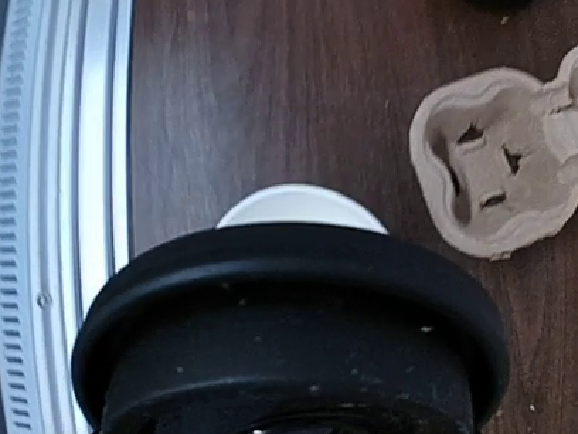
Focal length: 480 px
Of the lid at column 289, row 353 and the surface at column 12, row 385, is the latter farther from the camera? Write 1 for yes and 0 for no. 1
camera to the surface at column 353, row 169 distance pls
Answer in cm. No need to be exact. Depth: 32 cm.
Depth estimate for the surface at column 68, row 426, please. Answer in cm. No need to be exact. Close to 32 cm.
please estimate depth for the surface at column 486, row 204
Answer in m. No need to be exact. Roughly 0.30 m.
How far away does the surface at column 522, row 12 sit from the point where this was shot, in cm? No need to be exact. Somewhere near 32 cm.
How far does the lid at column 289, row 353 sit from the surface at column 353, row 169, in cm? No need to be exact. Just about 27 cm.
